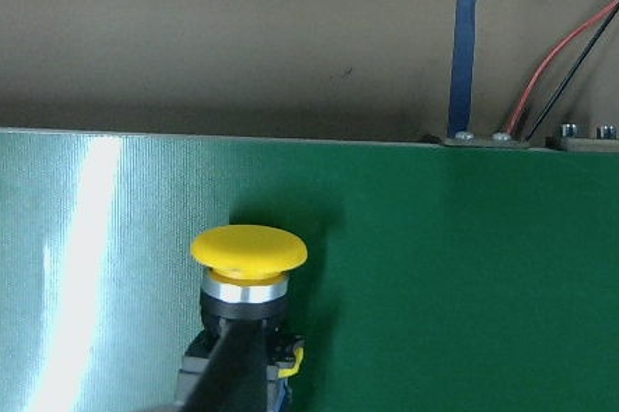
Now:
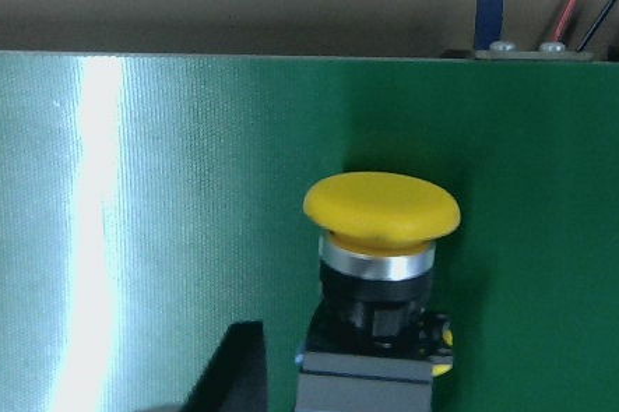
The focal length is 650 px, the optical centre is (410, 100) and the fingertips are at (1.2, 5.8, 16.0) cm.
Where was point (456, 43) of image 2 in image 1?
[432, 129]
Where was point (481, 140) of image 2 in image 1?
[433, 207]
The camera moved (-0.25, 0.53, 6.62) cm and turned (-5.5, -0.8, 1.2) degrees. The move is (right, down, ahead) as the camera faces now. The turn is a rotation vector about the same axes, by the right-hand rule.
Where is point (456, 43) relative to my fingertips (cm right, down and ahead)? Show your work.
Match in image 1: (432, 129)
Lens distortion: small
Corrected for the turn = (432, 129) rotated by (5.5, 0.8, -1.2) degrees = (441, 66)
Disparity in y = 66 - 43 = 23 px
Pixels from centre = 66 - 100 = -34 px
Depth = (focal length · move down - pixels from centre · move ahead) / disparity = (650 · 0.53 - (-34) · 6.62) / 23 = (344.5 - (-225.08)) / 23 = 569.58 / 23 = 24.8 cm
Right of the camera = (x - centre x) · depth / focal length = (456 - 410) · 24.8 / 650 = 1.8 cm
Down from the camera = (y - centre y) · depth / focal length = (43 - 100) · 24.8 / 650 = -2.2 cm
From the fingertips = (right, down, depth) - fingertips = (1.8, -2.2, 24.8) - (1.2, 5.8, 16.0) = (0.6, -8.0, 8.8) cm
Between the fingers? no
